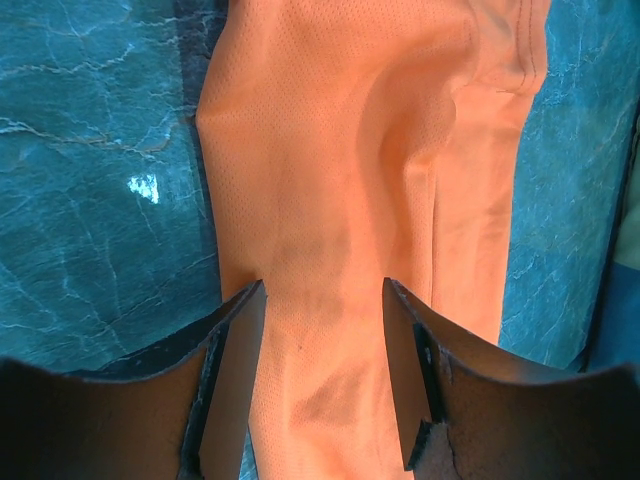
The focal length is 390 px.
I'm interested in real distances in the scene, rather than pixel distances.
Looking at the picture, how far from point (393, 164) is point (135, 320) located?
0.117m

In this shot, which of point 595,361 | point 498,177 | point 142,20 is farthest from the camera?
point 595,361

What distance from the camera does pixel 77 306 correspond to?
0.371 ft

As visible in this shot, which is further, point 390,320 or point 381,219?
point 381,219

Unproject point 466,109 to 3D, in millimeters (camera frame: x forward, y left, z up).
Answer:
(208, -75, 71)

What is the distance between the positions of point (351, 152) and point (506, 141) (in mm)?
132

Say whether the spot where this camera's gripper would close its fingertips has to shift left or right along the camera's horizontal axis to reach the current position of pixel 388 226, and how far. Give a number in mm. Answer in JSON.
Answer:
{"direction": "right", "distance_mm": 31}

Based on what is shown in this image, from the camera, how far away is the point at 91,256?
113mm

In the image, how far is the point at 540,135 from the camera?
298 millimetres

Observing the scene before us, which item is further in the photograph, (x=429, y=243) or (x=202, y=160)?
(x=429, y=243)

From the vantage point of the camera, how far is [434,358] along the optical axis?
0.265 ft

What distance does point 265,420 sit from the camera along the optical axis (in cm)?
16.2

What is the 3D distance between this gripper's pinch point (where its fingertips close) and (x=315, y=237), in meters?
0.024

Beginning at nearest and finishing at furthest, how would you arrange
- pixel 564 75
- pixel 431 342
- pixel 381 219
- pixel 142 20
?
pixel 431 342
pixel 142 20
pixel 381 219
pixel 564 75

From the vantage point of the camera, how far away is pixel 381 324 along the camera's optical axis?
20.2cm

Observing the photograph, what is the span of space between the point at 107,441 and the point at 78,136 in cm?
8.6

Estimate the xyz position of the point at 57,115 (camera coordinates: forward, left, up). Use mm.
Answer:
(101, 70, 33)

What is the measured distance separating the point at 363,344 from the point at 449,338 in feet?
0.366

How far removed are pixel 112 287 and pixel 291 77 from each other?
8.9 centimetres

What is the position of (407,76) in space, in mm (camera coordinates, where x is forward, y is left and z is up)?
(160, -34, 68)

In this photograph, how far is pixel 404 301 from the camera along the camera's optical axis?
0.116 metres

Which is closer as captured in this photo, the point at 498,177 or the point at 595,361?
the point at 498,177

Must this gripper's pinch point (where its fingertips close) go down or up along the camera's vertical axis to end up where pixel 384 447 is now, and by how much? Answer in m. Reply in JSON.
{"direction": "down", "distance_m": 0.102}

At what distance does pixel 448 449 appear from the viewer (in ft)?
0.231

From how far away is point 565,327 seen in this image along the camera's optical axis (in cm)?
45.6

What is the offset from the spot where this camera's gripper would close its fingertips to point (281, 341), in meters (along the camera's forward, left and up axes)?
(0.011, 0.016, -0.022)

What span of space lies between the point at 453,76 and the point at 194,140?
111 millimetres
